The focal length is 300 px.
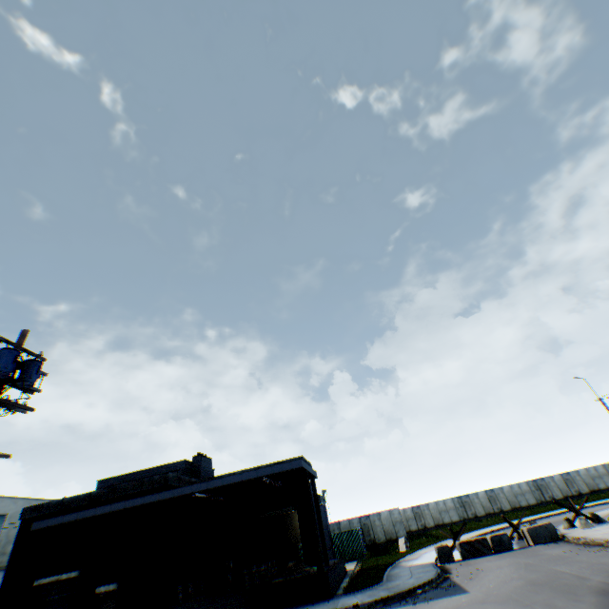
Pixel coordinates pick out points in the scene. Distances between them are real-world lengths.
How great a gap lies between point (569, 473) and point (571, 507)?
34.4 metres

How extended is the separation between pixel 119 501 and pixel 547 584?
66.2ft

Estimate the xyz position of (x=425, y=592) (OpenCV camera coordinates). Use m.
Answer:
(5.08, 12.05, 12.74)

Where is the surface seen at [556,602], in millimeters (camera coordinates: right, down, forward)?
(7116, 8434, 8609)

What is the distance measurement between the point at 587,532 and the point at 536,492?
116 feet

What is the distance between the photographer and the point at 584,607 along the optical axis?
311 inches

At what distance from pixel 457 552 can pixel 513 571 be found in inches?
416

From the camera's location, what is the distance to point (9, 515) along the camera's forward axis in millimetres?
26859

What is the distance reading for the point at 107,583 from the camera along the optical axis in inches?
648

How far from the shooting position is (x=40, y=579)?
17.1 metres

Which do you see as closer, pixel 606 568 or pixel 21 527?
pixel 606 568

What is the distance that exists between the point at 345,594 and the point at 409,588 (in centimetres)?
345

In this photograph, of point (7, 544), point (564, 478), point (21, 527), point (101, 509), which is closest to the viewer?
point (101, 509)

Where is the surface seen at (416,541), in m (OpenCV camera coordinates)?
(11.66, 24.76, 31.75)

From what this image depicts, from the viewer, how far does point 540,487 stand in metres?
44.0

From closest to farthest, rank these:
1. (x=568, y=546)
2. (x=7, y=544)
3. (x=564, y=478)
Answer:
(x=568, y=546) → (x=7, y=544) → (x=564, y=478)

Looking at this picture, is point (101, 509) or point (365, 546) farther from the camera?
point (365, 546)

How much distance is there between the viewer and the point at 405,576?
52.0ft

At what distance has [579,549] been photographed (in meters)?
14.3

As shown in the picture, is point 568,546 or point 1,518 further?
point 1,518

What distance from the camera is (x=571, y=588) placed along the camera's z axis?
372 inches

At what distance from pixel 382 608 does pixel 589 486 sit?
166 feet

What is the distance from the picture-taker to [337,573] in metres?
17.8
